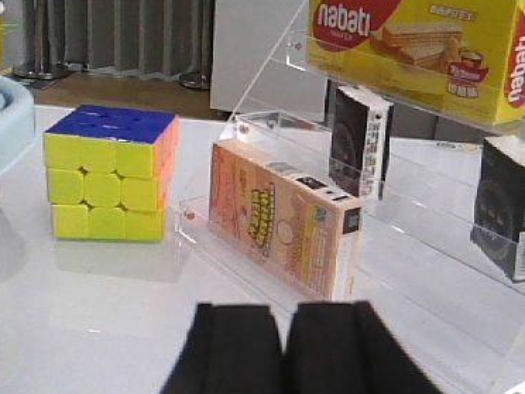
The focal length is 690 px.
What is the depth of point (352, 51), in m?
0.560
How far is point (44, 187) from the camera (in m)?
0.677
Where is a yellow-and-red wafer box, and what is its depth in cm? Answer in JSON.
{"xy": [424, 36], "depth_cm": 50.3}
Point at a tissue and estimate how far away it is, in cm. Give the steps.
Position in the image: (515, 205)
Edges: (506, 278), (524, 142)
Size in pixels = √((524 − 506)² + (278 − 142)²) = 137 px
Real size ≈ 8.1 cm
Distance from the camera = focal length × real size / size in pixels = 690 × 8.1 / 137 = 40.8 cm
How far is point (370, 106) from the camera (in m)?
0.487
